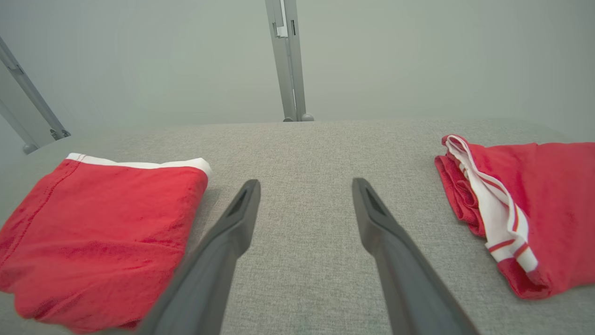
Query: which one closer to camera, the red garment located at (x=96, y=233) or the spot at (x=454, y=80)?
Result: the red garment located at (x=96, y=233)
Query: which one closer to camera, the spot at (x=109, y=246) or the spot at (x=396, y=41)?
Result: the spot at (x=109, y=246)
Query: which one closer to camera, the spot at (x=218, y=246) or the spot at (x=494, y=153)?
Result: the spot at (x=218, y=246)
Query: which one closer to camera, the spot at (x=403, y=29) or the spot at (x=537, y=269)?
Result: the spot at (x=537, y=269)
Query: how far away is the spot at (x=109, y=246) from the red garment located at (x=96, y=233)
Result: 2.6 centimeters
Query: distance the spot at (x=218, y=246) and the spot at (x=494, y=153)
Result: Straight line: 28.6 centimeters.
